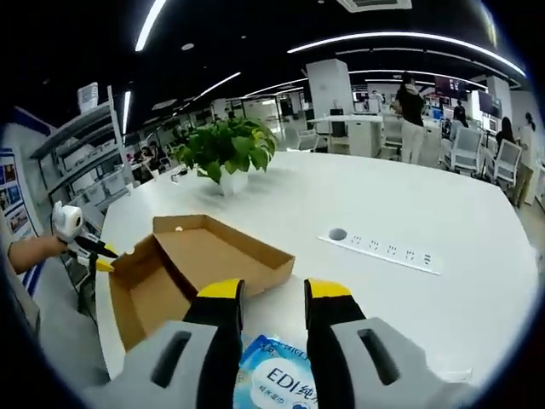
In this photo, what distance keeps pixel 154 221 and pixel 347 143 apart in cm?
416.3

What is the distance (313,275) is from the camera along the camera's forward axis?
0.981 feet

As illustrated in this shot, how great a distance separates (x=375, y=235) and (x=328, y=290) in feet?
1.061

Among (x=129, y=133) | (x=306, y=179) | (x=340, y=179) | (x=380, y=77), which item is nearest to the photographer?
(x=340, y=179)

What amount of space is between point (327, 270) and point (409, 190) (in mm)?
411

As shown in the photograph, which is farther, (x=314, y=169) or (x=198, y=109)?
(x=198, y=109)

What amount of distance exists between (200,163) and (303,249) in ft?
1.454

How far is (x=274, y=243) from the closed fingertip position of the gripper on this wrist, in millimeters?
275

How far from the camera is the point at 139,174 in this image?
13.338ft

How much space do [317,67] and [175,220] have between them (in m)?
5.617

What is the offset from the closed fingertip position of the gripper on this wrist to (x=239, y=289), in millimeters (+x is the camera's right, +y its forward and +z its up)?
(-31, -34, 5)

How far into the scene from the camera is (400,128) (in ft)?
6.521

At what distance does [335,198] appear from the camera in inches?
20.26

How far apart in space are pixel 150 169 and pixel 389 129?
5.770m

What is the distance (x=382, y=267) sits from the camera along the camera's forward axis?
0.270m

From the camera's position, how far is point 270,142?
655mm

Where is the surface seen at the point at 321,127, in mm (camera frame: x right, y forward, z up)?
(1182, 4072, 1825)

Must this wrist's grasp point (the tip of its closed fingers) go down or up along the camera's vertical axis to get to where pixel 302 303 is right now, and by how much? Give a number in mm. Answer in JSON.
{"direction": "down", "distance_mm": 109}

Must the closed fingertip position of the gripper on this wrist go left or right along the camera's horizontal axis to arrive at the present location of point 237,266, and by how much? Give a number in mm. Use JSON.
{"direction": "left", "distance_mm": 78}

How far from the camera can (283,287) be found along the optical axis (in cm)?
28.8

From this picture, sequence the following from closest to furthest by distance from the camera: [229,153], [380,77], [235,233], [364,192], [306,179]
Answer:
[235,233] < [364,192] < [229,153] < [306,179] < [380,77]

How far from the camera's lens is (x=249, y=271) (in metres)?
0.299

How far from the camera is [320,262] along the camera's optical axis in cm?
32.4

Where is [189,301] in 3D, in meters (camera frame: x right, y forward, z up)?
(-0.161, 0.278, -0.191)

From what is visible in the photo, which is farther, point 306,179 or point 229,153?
point 306,179

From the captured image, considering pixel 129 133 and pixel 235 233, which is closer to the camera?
pixel 235 233

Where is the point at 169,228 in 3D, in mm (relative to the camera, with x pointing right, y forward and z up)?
(-258, 391, -69)
